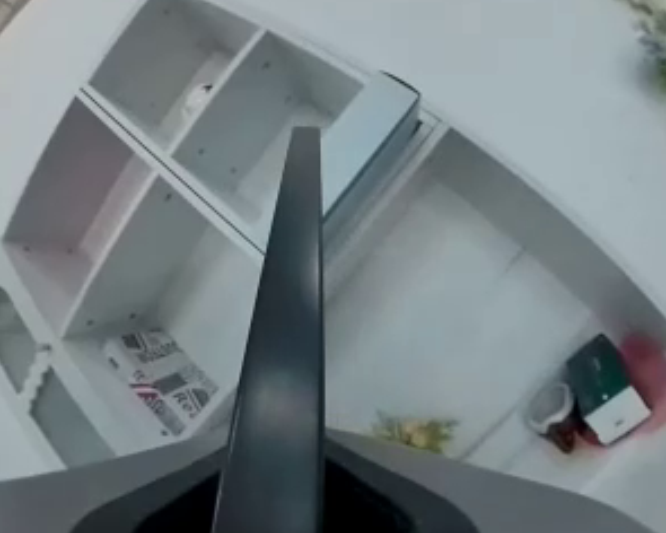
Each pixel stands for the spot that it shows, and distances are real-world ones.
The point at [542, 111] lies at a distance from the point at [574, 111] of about 7.0 centimetres.
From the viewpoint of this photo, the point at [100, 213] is 81.2 centimetres away.
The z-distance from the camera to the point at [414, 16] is 65.9 centimetres.
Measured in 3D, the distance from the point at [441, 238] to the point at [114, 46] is 76.1 centimetres.
